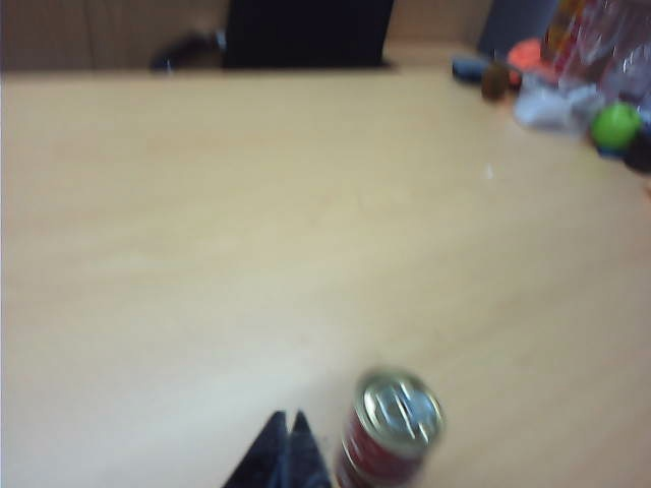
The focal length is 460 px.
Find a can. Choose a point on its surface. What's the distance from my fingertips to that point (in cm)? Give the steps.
Where the fingertips would meet: pixel (288, 430), depth ≈ 9.5 cm
Can: pixel (394, 426), depth ≈ 27.1 cm
Forward = object depth - fingertip depth = 27.1 - 9.5 = 17.6 cm
Right of the fingertips ≈ 4.4 cm
Down from the fingertips ≈ 6.8 cm
Distance = sqrt(forward^2 + right^2 + down^2) = sqrt(17.6^2 + 4.4^2 + 6.8^2) = 19.4 cm
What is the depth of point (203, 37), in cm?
137.2
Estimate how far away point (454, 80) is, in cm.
107.5
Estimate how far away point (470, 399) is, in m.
0.383
